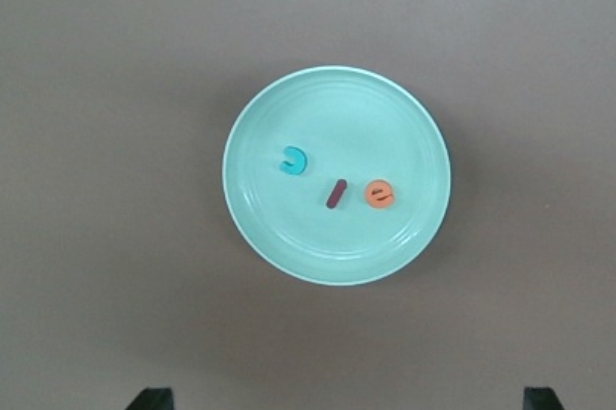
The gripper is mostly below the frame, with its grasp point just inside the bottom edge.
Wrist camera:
How much reach is still needed along the approach axis to get level with the green plate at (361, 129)? No need to be exact.
36 cm.

